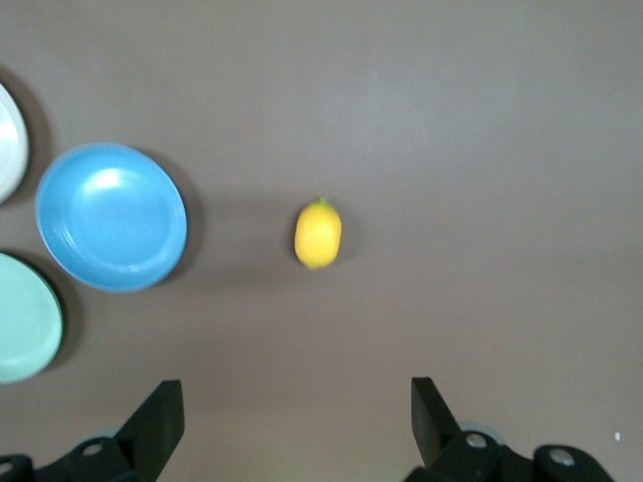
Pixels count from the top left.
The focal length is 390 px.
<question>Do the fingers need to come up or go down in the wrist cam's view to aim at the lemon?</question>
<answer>up</answer>
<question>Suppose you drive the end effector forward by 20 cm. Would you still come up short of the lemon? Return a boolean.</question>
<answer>True</answer>
